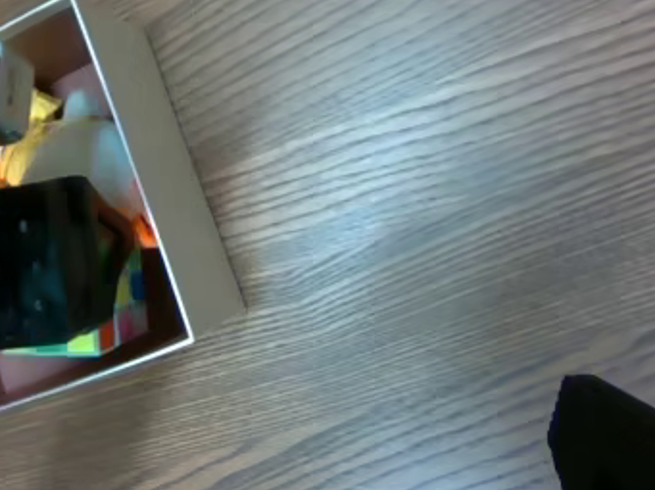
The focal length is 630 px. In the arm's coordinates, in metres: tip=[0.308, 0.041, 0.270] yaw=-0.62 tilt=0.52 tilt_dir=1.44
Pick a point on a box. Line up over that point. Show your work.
Box: pixel (10, 377)
Going straight down, the gripper lands at: (372, 252)
Error right in the image: about -0.249 m
Error up in the image: about -0.095 m
Image right, in the arm's axes = (cos(yaw), sin(yaw)) = (cos(-0.62), sin(-0.62)) = (0.814, -0.581)
Image up, in the arm's axes = (-sin(yaw), cos(yaw)) = (0.581, 0.814)
Move = error right * image right + error up * image up = -0.249 * (0.814, -0.581) + (-0.095) * (0.581, 0.814) = (-0.258, 0.067) m
Goal = tip + move = (0.308, 0.041) + (-0.258, 0.067) = (0.050, 0.108) m
Distance to move = sqrt((-0.258)^2 + 0.067^2) = 0.267 m
Lined up before moving (within 0.02 m)? 0.267 >= 0.02, so no
